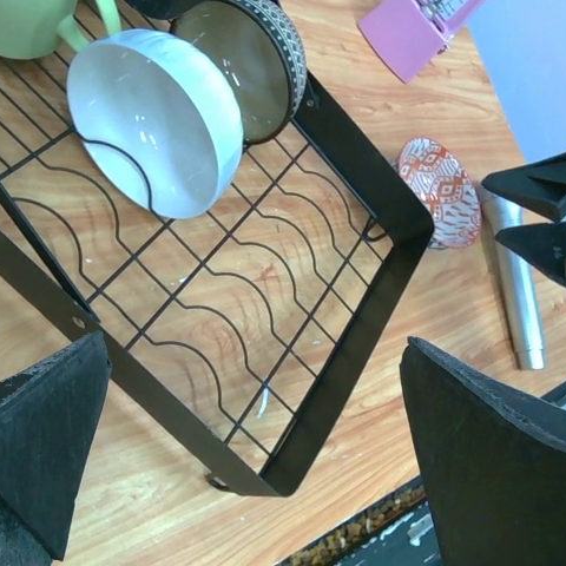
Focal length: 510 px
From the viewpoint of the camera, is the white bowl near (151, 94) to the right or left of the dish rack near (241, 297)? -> left
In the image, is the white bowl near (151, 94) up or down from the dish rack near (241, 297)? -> up
